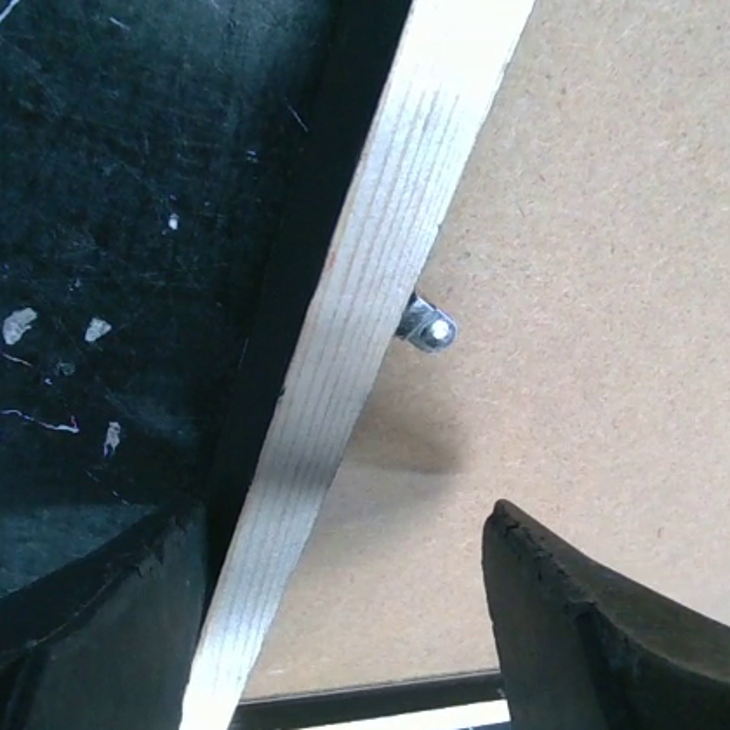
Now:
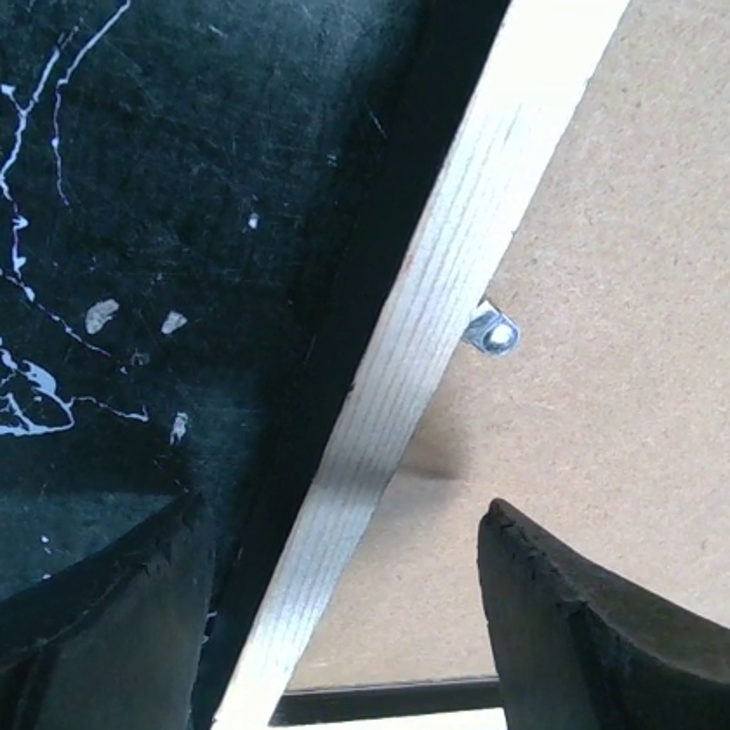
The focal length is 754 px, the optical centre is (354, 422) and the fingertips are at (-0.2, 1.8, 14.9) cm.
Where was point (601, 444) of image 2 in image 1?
[549, 437]
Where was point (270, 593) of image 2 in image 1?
[215, 603]
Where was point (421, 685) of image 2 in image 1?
[382, 687]
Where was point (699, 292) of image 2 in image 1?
[638, 281]
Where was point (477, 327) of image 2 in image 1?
[411, 324]
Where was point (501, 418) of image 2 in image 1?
[444, 415]
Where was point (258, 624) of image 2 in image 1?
[205, 636]
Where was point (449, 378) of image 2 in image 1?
[386, 377]
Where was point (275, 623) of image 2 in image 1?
[223, 633]
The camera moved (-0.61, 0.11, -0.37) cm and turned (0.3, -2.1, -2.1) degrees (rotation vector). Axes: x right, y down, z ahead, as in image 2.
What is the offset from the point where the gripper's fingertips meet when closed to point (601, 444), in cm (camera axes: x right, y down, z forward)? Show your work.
Same point in image 1: (549, 437)
Lens distortion: small
Without the rotation = (549, 437) rotated by (-0.3, 2.1, 2.1) degrees = (578, 449)
Parallax in x = 578 − 601 = -23 px
Pixels from centre = 578 − 354 = 224 px
Depth = (focal length × move right − pixels from centre × move ahead) / parallax = (754 × (-0.61) − 224 × (-0.37)) / (-23) = (-459.94 − (-82.88)) / (-23) = -377.06 / (-23) = 16.4 cm
Right of the camera = (x − centre x) × depth / focal length = (601 − 354) × 16.4 / 754 = 5.4 cm
Down from the camera = (y − centre y) × depth / focal length = (444 − 422) × 16.4 / 754 = 0.5 cm
From the fingertips = (right, down, depth) − fingertips = (5.4, 0.5, 16.4) − (-0.2, 1.8, 14.9) = (5.6, -1.3, 1.5) cm
Would the fingertips close on that exact spot? no
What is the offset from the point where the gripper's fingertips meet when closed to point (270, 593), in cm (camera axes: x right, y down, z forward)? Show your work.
Same point in image 1: (215, 603)
Lens distortion: small
Without the rotation = (215, 603) rotated by (-0.3, 2.1, 2.1) degrees = (237, 601)
Parallax in x = 237 − 270 = -33 px
Pixels from centre = 237 − 354 = -117 px
Depth = (focal length × move right − pixels from centre × move ahead) / parallax = (754 × (-0.61) − (-117) × (-0.37)) / (-33) = (-459.94 − 43.29) / (-33) = -503.23 / (-33) = 15.2 cm
Right of the camera = (x − centre x) × depth / focal length = (270 − 354) × 15.2 / 754 = -1.7 cm
Down from the camera = (y − centre y) × depth / focal length = (593 − 422) × 15.2 / 754 = 3.4 cm
From the fingertips = (right, down, depth) − fingertips = (-1.7, 3.4, 15.2) − (-0.2, 1.8, 14.9) = (-1.5, 1.6, 0.3) cm
Would the fingertips close on that exact spot? maybe
